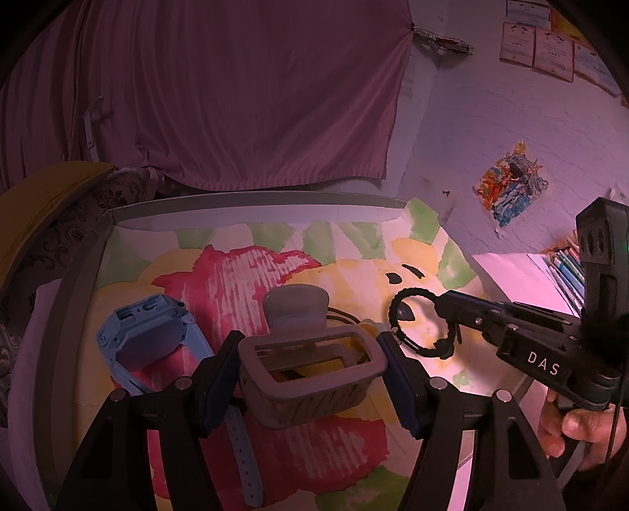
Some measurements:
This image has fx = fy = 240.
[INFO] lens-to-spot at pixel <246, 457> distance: 7.4 cm
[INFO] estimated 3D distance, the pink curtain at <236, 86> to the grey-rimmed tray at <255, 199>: 96.9 cm
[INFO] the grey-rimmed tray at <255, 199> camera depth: 22.7 cm
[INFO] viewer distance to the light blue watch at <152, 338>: 10.1 cm
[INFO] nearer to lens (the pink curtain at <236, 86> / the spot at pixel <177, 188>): The pink curtain at <236, 86>
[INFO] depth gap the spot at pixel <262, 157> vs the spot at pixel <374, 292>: 88.5 cm
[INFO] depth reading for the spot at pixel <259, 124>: 94.8 cm
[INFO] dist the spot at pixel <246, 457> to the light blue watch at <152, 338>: 7.4 cm
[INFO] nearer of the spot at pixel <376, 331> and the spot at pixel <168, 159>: The spot at pixel <376, 331>
